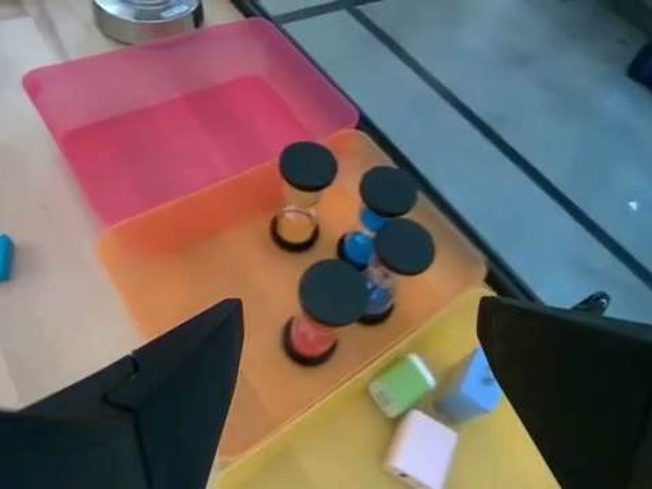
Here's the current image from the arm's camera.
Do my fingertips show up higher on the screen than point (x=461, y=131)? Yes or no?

No

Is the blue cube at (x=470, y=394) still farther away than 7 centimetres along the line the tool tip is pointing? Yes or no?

Yes

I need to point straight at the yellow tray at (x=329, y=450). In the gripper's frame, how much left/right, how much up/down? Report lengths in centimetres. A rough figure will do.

left by 1 and down by 21

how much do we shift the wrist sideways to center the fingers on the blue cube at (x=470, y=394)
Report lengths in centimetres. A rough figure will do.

right by 9

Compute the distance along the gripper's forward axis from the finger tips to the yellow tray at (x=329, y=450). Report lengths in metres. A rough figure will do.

0.16

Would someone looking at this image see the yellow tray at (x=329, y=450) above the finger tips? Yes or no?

No

